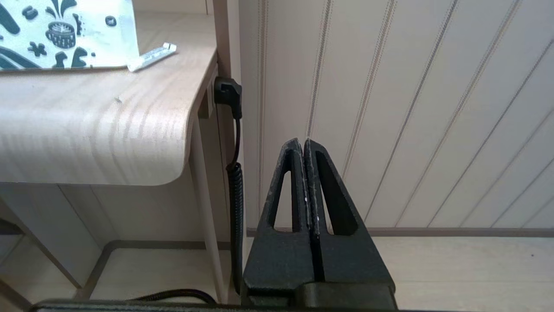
**Looking at this photo, what's the depth of the spot at (459,15)?**
48.5 cm.

**Which one is more distant from the lens: the spot at (182,157) or the spot at (462,122)?**
The spot at (462,122).

**From the viewpoint of this shot, is the spot at (269,76) under 30 cm away? Reply YES or NO.**
NO.

**Need depth of the spot at (82,283) from the camera.**
82.9 cm.

**Q: distance between the spot at (462,122) and the spot at (182,157)?**
64.2 cm.

**Checking: how far is the spot at (457,202) from my camera right now?**
83.2 cm.

